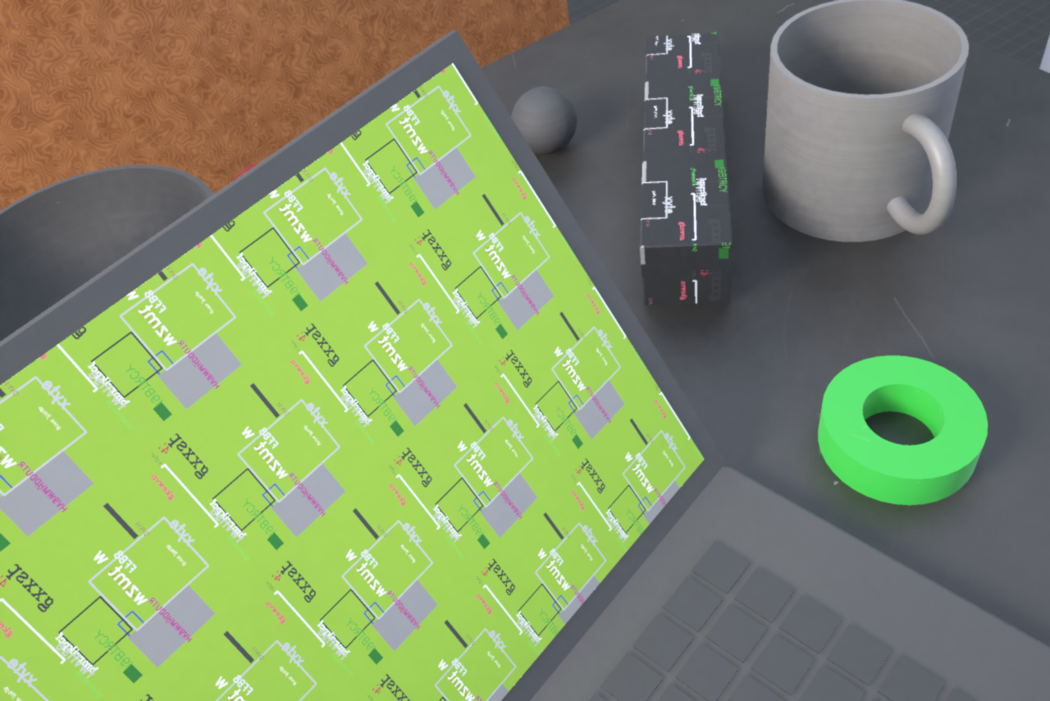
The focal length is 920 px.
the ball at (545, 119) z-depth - 53.5 centimeters
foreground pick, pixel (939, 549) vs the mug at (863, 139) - Pixel (939, 549)
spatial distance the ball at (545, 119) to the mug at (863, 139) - 18.4 centimeters
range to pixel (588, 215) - 52.2 centimeters
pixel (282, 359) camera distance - 28.4 centimeters
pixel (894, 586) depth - 33.9 centimeters
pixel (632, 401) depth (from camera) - 35.8 centimeters
